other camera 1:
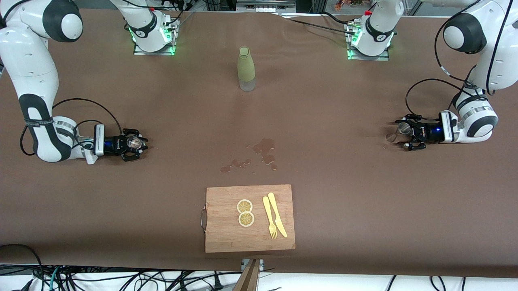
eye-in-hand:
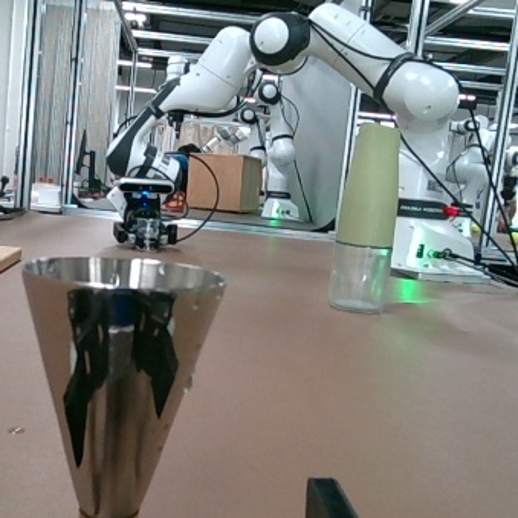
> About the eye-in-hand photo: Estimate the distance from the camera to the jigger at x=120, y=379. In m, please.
0.122
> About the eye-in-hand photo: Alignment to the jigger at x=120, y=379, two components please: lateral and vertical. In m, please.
left 0.000 / up 0.042
